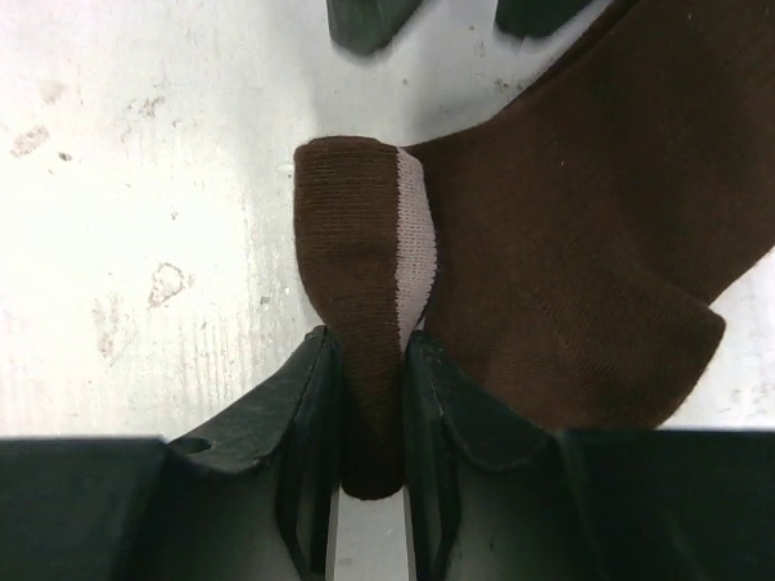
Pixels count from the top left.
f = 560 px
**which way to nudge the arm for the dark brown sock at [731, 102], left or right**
Right

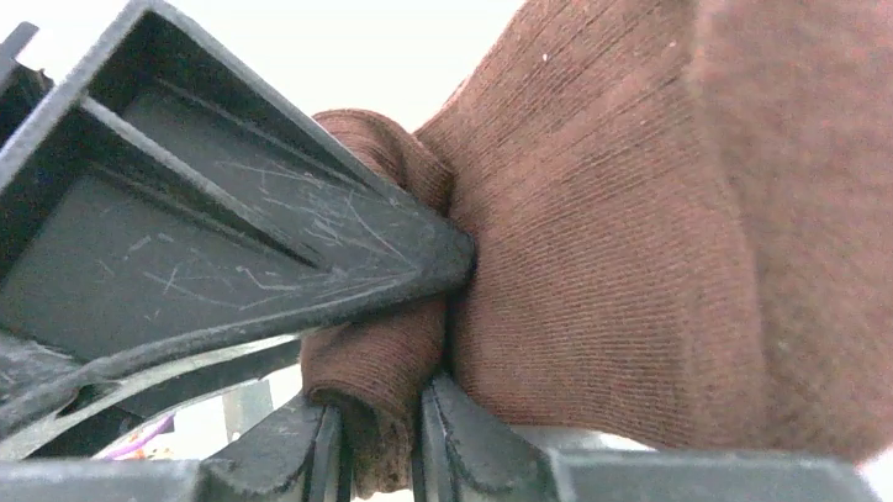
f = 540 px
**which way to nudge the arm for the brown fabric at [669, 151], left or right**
Right

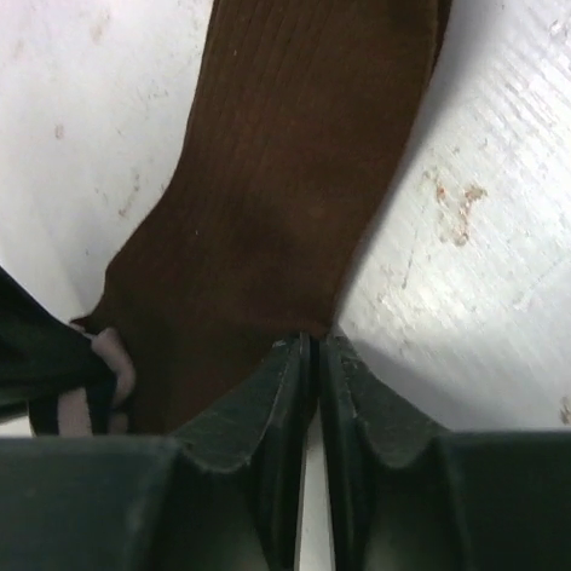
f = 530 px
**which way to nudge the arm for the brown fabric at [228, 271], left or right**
Left

